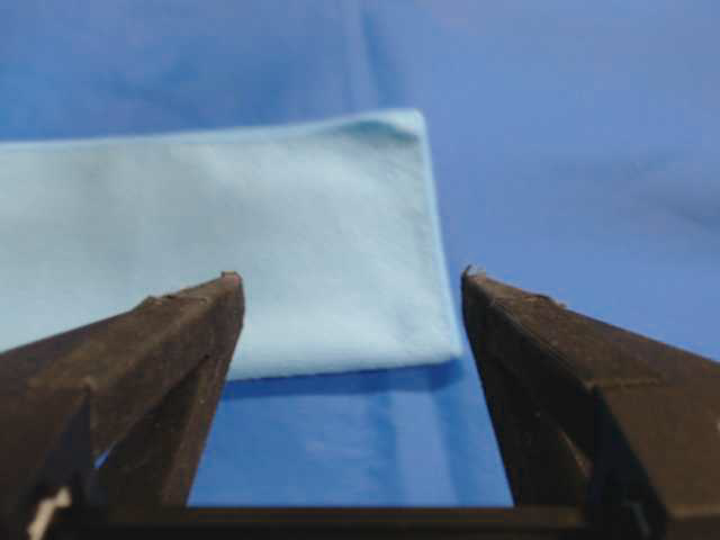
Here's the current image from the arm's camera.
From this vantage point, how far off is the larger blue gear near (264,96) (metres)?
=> not in the image
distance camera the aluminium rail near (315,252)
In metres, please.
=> can't see any aluminium rail
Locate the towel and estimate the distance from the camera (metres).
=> (224,224), 0.333 metres
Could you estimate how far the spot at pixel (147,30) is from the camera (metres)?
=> 0.420 metres
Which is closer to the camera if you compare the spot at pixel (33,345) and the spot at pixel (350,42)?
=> the spot at pixel (33,345)
